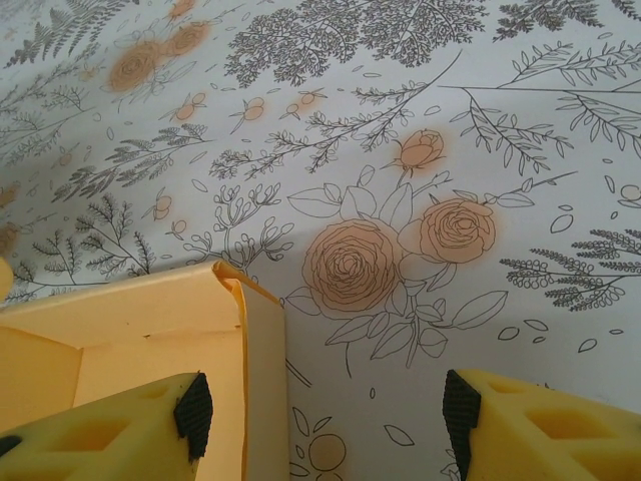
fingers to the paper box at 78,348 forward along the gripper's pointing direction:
7.2 centimetres
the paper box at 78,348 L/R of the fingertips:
Left
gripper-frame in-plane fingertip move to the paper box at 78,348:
11.3 centimetres left / 4.8 centimetres down
